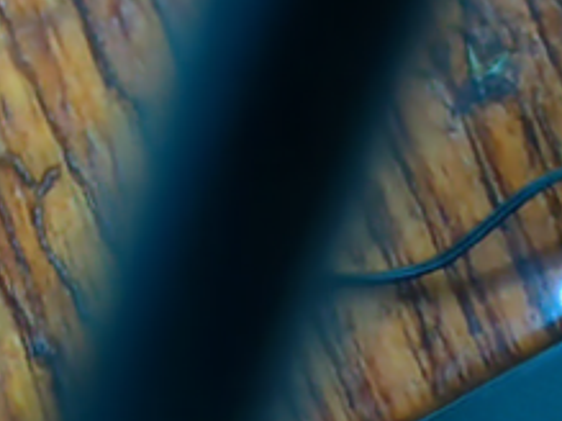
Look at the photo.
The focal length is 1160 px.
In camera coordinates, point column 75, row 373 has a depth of 33.3 centimetres.
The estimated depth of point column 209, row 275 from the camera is 31.2 centimetres.
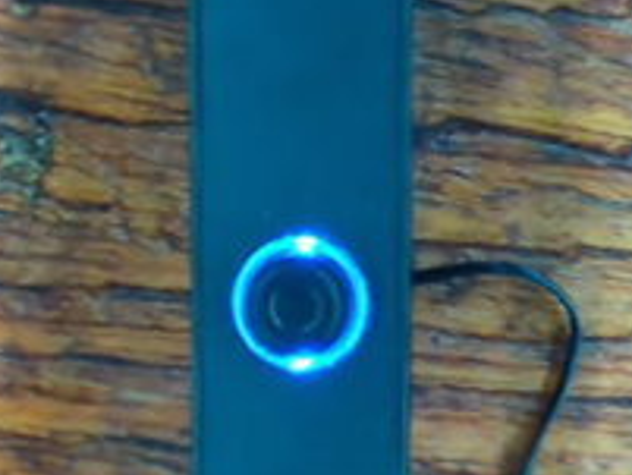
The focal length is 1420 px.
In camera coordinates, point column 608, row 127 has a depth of 42.7 centimetres.
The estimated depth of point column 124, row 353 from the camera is 43.0 centimetres.
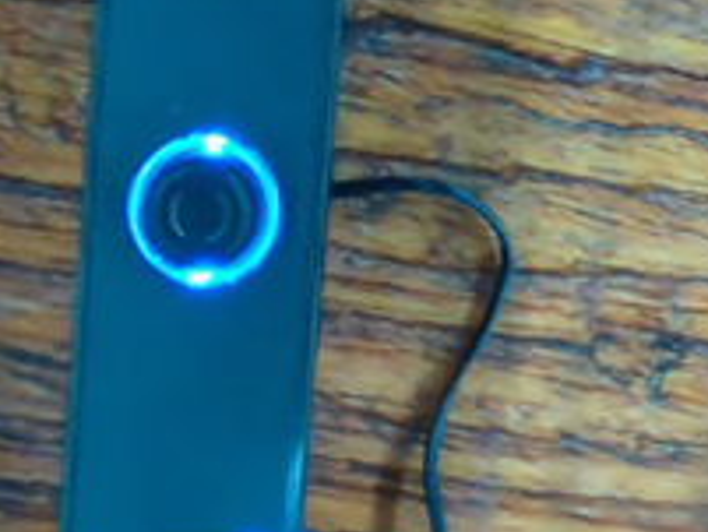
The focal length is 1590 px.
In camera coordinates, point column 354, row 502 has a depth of 44.5 centimetres.
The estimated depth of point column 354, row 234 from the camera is 43.5 centimetres.
